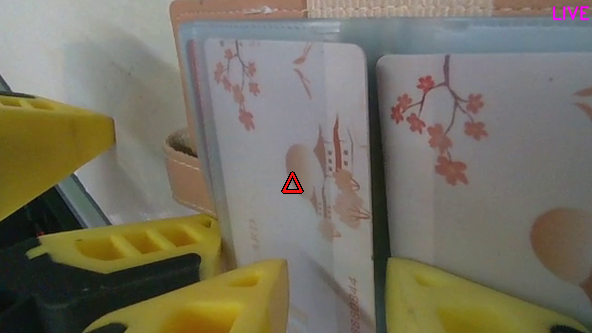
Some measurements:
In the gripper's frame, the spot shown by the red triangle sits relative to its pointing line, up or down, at 0.016 m up.
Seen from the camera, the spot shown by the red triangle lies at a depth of 0.100 m.
